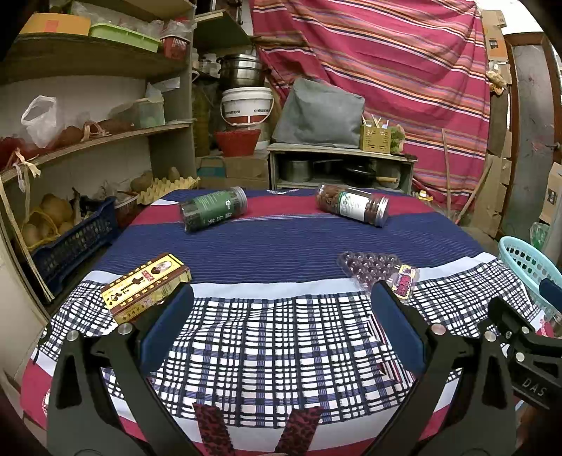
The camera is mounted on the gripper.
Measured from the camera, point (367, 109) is 118 cm away.
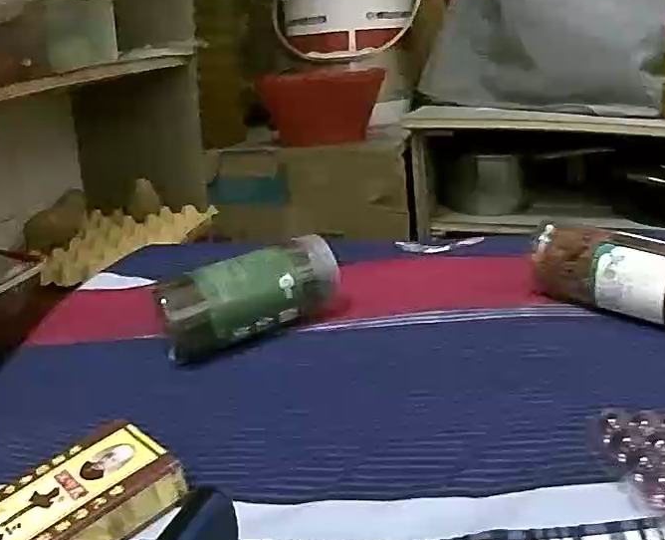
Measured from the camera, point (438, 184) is 117 cm away.
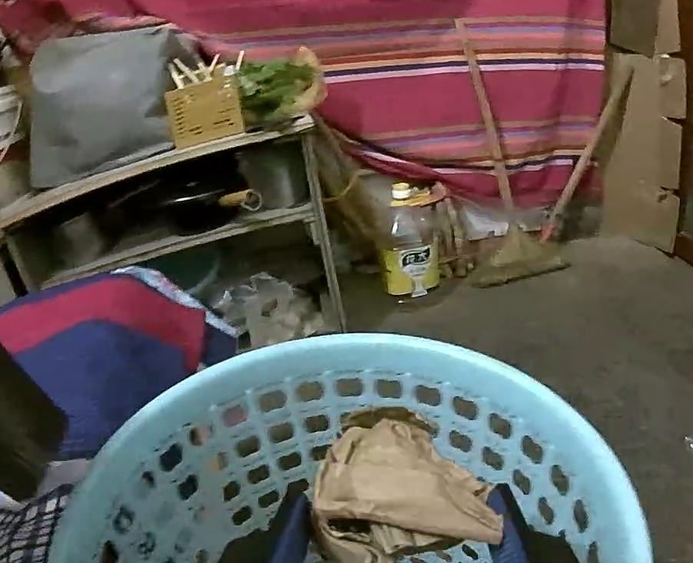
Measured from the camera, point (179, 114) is 92 cm away.
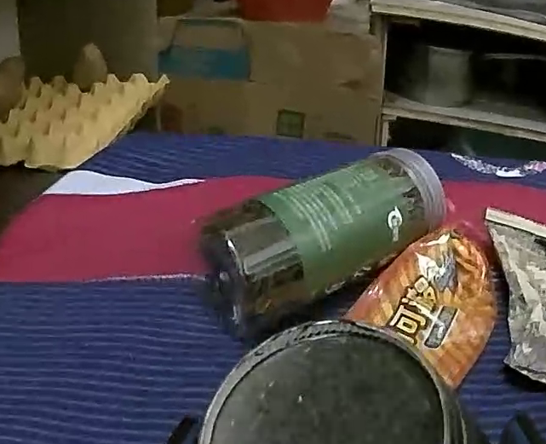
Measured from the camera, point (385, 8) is 84 cm away.
